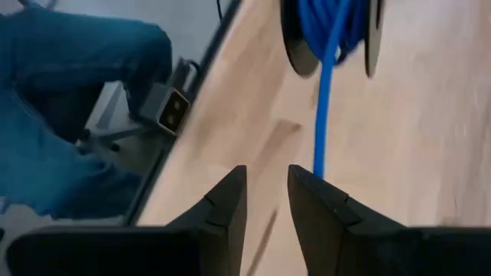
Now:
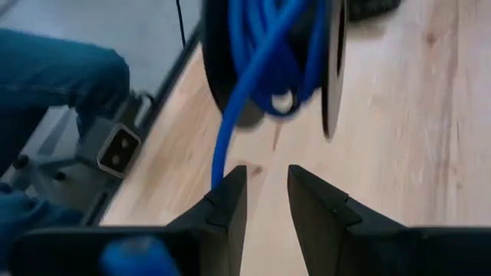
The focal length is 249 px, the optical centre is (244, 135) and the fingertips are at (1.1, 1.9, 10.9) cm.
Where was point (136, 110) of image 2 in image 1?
[185, 77]
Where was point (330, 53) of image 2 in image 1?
[371, 2]
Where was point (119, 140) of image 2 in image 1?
[172, 103]
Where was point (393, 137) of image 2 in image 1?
[437, 93]
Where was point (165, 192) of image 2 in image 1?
[214, 150]
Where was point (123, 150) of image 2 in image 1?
[176, 111]
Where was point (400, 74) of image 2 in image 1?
[452, 28]
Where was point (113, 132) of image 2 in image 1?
[167, 94]
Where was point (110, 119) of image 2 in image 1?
[164, 84]
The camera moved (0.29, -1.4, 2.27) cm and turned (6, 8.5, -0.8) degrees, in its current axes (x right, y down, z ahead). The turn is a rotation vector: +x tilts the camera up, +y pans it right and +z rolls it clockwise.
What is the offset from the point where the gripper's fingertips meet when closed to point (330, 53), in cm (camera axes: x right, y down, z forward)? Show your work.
Match in image 1: (371, 2)
Lens distortion: too large to triangulate
Depth by eye ≈ 7.3 cm
Right of the camera = (x − centre x) × depth ÷ focal length = (330 − 244) × 7.3 ÷ 249 = 2.5 cm
Down from the camera = (y − centre y) × depth ÷ focal length = (53 − 135) × 7.3 ÷ 249 = -2.4 cm
Offset = (right, down, depth) − fingertips = (2.5, -2.4, 7.3) − (1.1, 1.9, 10.9) = (1.4, -4.3, -3.6) cm
Is that point where the fingertips would close? no
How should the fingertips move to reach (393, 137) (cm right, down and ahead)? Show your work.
Match in image 1: (437, 93)
Lens distortion: small
Without the rotation = (437, 93) rotated by (-6, -8.5, 0.8) degrees = (382, 124)
Disparity in y = 124 − 137 = -13 px
Pixels from centre = 124 − 135 = -11 px
Depth = (focal length × move down − pixels from centre × move ahead) ÷ disparity = (249 × (-1.4) − (-11) × 2.27) ÷ (-13) = (-348.6 − (-24.97)) ÷ (-13) = -323.63 ÷ (-13) = 24.9 cm
Right of the camera ≈ 15.2 cm
Down from the camera ≈ 0.2 cm
Offset = (right, down, depth) − fingertips = (15.2, 0.2, 24.9) − (1.1, 1.9, 10.9) = (14.1, -1.7, 14.0) cm
Is that point where the fingertips would close? no
